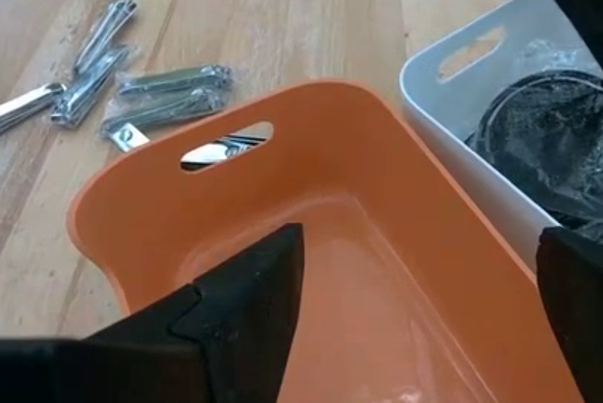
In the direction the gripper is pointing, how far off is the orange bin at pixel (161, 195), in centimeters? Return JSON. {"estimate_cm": 10.7}
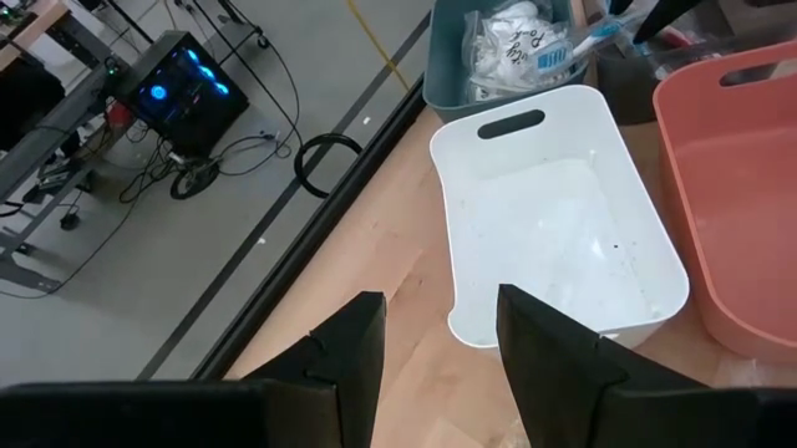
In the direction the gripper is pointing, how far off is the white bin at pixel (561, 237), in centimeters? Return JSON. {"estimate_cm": 21.9}
